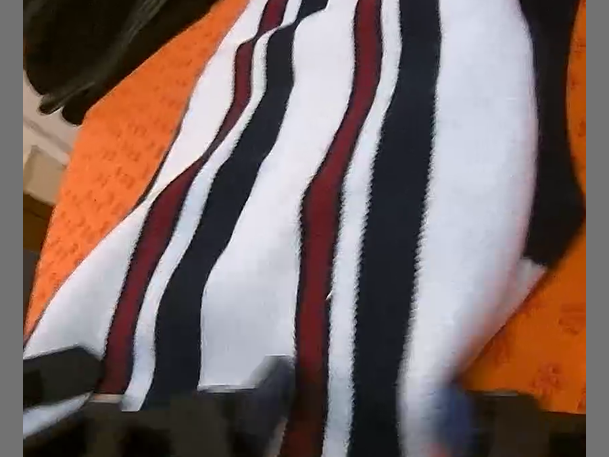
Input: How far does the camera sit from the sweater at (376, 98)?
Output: 18.6cm
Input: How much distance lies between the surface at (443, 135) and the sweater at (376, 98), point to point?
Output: 3.8cm
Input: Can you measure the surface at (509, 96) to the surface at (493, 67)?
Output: 1.5cm
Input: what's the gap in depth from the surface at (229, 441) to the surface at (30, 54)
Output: 41.9cm
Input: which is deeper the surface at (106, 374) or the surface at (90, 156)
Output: the surface at (90, 156)
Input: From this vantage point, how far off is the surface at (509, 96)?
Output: 15.3cm
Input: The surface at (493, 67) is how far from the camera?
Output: 16.1cm
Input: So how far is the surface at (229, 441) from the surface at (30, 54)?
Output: 57.0cm
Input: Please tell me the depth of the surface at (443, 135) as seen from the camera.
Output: 15.8cm
